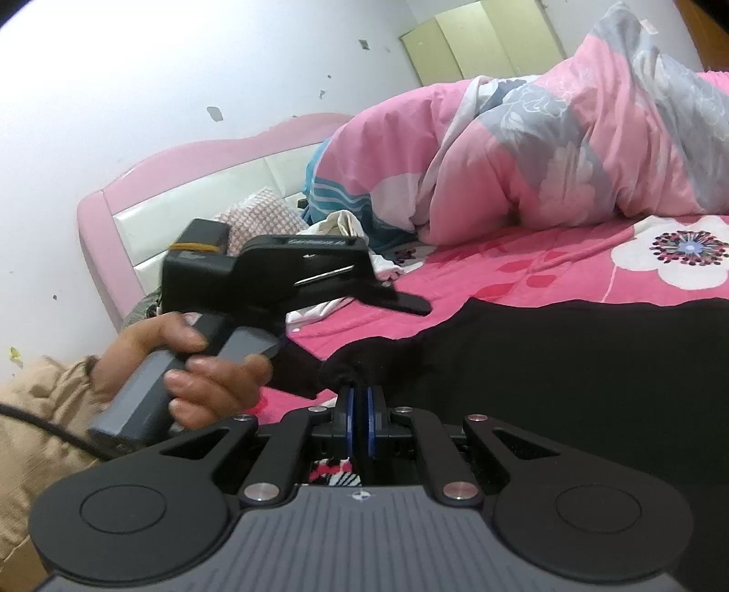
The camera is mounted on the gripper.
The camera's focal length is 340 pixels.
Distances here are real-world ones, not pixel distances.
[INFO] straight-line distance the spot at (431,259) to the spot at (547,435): 0.48 meters
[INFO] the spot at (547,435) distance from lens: 0.18 meters
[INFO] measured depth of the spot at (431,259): 0.63 meters
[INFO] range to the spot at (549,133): 0.39 meters
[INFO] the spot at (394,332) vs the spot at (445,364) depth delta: 0.10 meters
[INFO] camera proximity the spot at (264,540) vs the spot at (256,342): the spot at (264,540)
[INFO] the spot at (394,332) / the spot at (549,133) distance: 0.36 meters
